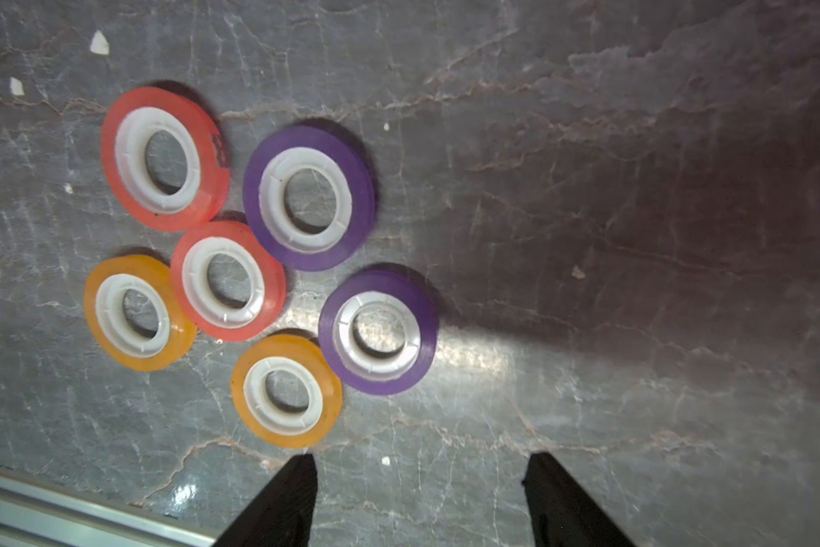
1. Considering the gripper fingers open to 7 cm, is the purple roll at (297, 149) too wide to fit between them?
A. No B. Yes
A. No
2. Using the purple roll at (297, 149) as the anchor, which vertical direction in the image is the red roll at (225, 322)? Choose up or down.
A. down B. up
A. down
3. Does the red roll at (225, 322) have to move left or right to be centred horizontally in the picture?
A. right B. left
A. right
